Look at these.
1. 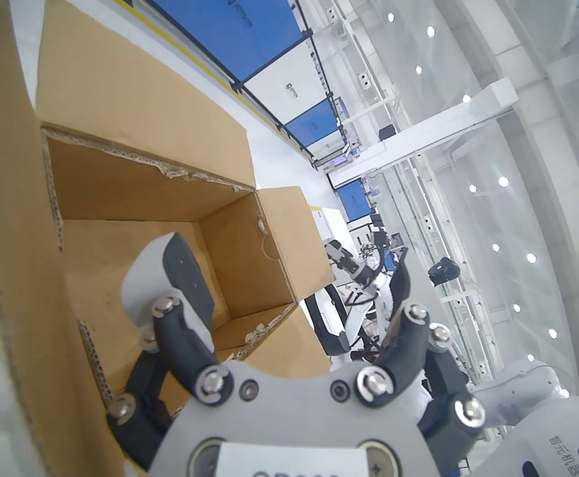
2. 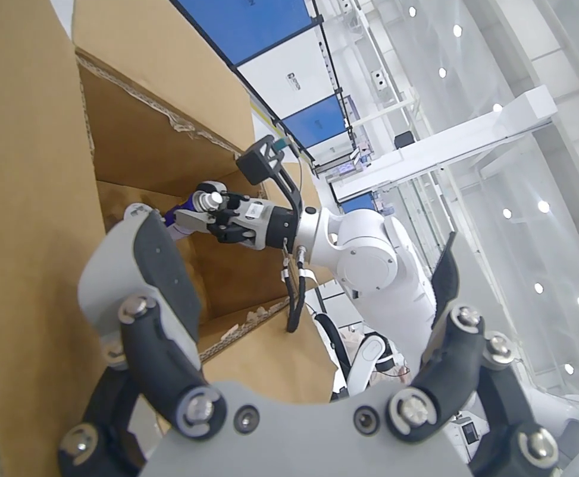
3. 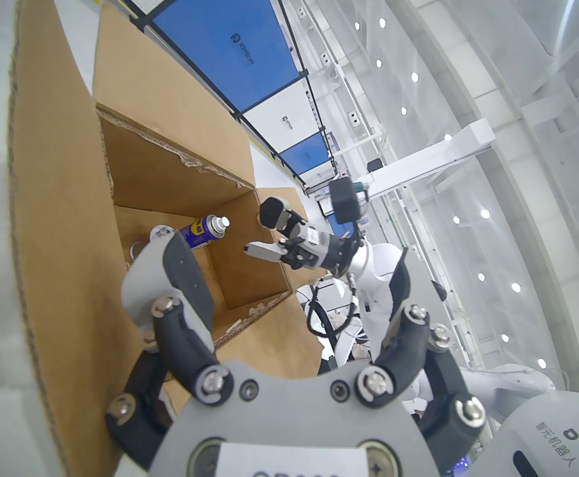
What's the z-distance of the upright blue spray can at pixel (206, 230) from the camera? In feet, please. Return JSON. {"estimate_ft": 1.2}
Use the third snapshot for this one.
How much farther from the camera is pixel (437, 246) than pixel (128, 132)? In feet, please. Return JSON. {"estimate_ft": 18.7}
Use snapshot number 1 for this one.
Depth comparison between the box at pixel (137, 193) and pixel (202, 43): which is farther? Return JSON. {"estimate": "pixel (202, 43)"}
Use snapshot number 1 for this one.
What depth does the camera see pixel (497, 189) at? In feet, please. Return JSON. {"estimate_ft": 15.3}
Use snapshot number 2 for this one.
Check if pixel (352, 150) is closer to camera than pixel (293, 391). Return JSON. {"estimate": false}
